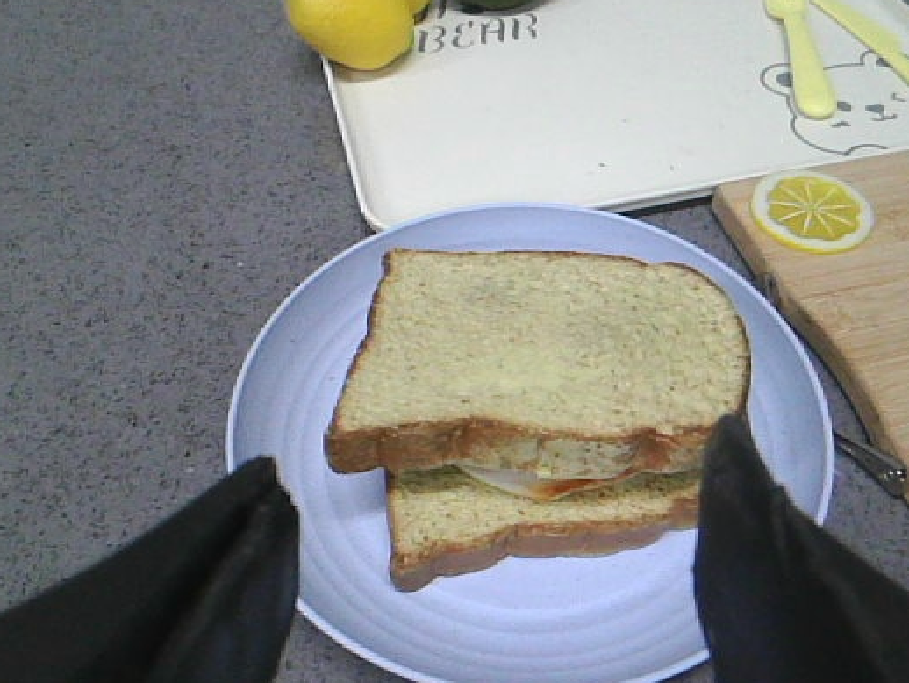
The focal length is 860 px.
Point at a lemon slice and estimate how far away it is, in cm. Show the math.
Location: (813, 211)
Endpoints: (751, 211), (873, 211)
Span in the image = 873 - 751 = 122 px
Physical span ~ 5.8 cm
Depth = focal length * physical span / span in the image = 860 * 5.8 / 122 = 40.9 cm
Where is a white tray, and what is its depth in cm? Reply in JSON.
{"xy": [625, 93], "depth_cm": 51.4}
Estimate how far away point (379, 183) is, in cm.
45.5
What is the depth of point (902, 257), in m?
0.403
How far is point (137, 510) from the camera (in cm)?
32.7
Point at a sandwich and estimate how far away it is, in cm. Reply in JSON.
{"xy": [536, 395], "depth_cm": 28.5}
